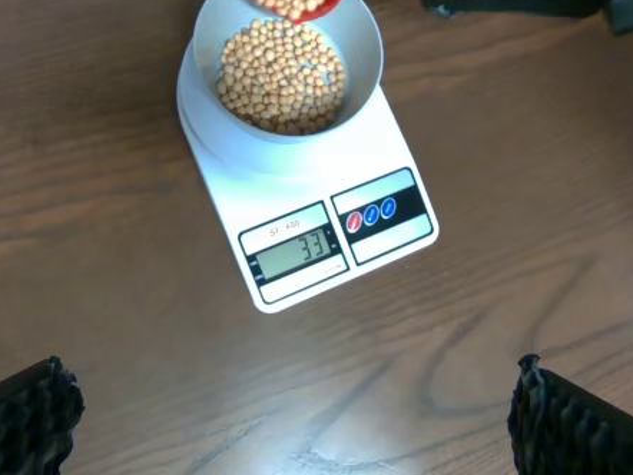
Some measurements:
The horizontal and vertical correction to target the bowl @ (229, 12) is 4.6cm to the left and 6.6cm up.
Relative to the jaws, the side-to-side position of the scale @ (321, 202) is 1.6cm to the right.
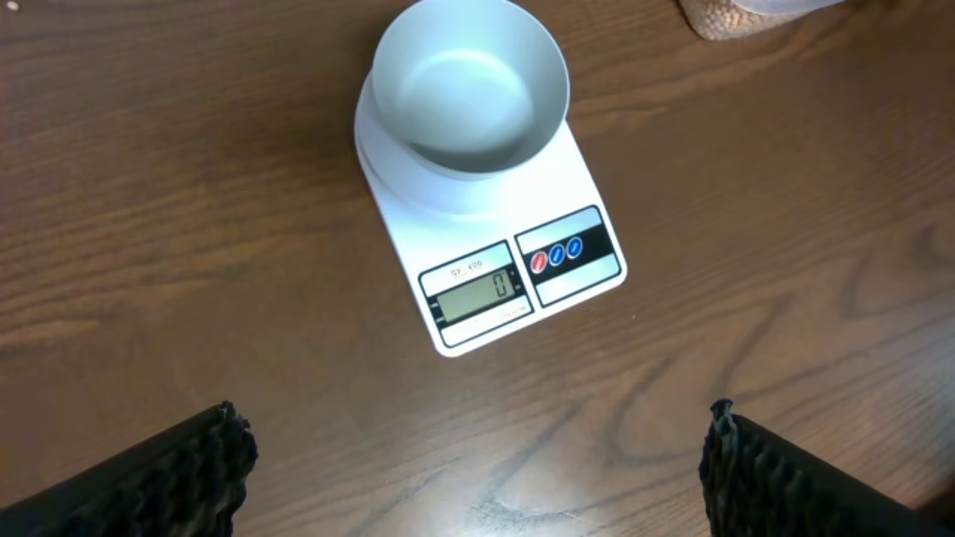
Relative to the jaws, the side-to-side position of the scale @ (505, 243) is 1.6cm to the right.
